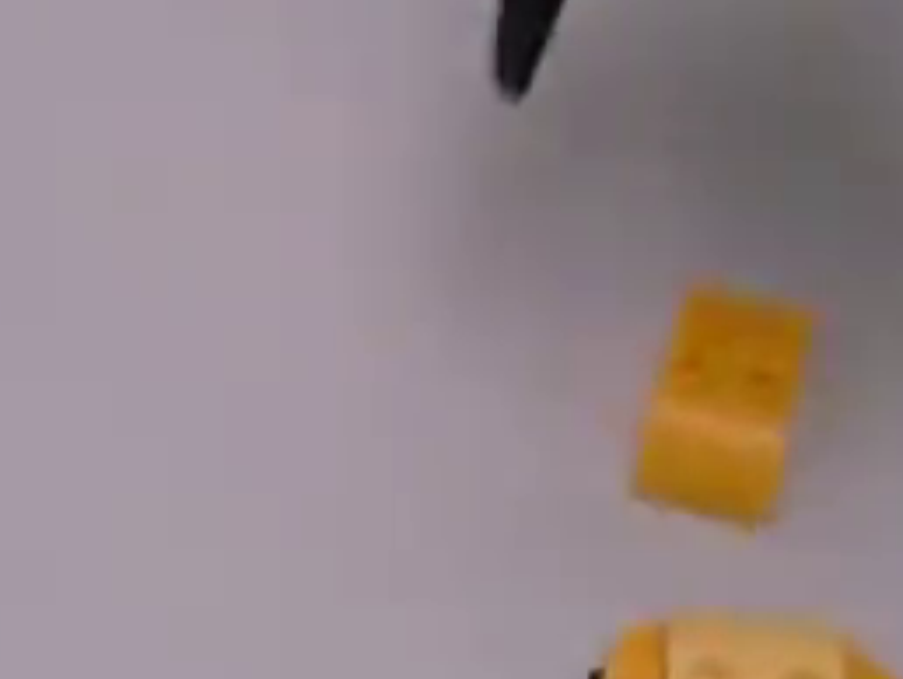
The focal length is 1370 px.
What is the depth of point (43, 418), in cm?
34.1
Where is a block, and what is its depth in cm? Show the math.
Location: (722, 400)
Edges: (699, 513), (748, 294)
Span in the image = sqrt((748 - 699)^2 + (513 - 294)^2) = 224 px
Physical span: about 5.4 cm
Distance from the camera = focal length * physical span / span in the image = 1370 * 5.4 / 224 = 33.0 cm
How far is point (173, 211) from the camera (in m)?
0.39
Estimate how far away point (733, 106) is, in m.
0.41
